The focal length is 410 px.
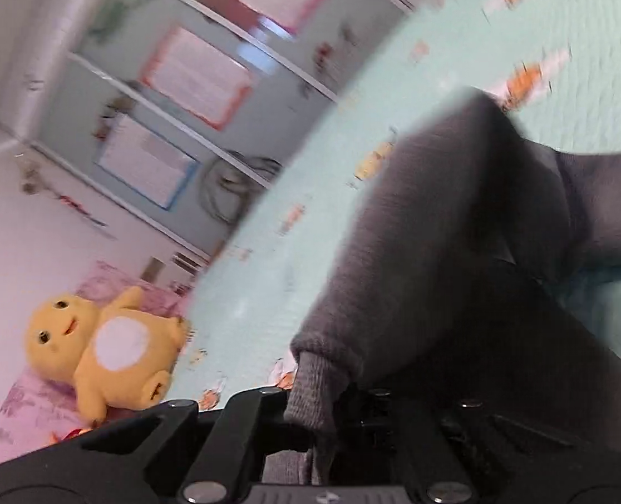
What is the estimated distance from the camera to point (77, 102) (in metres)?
2.23

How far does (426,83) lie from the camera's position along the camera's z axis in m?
0.74

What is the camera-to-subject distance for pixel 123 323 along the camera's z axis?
137.7cm

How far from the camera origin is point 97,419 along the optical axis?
117.3cm

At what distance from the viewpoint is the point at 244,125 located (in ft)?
7.74

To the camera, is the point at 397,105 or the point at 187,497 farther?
the point at 397,105

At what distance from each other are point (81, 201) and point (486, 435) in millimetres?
2732

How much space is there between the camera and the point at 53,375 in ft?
4.03

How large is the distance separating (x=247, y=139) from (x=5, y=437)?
199.2 centimetres

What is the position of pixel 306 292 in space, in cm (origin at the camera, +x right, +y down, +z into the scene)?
(-0.7, 6.5, 66.4)

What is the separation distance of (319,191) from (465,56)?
1.468 feet

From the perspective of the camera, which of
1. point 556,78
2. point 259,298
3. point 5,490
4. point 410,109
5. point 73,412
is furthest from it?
point 73,412

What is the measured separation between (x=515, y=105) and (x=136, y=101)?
2371 millimetres

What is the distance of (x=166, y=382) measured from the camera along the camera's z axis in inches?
50.37

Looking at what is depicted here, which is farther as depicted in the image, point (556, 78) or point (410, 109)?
point (410, 109)

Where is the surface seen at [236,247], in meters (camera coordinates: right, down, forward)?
(-0.269, -0.018, 1.507)

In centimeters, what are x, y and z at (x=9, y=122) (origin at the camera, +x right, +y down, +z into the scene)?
(-210.4, -93.1, 224.3)

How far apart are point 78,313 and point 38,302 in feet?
1.85

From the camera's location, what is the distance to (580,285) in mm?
223

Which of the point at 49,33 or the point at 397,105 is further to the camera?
the point at 49,33

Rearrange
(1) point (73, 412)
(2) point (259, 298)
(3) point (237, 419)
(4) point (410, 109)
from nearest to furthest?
(3) point (237, 419) < (4) point (410, 109) < (2) point (259, 298) < (1) point (73, 412)

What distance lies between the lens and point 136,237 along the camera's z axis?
97.45 inches

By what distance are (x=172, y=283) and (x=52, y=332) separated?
3.682ft
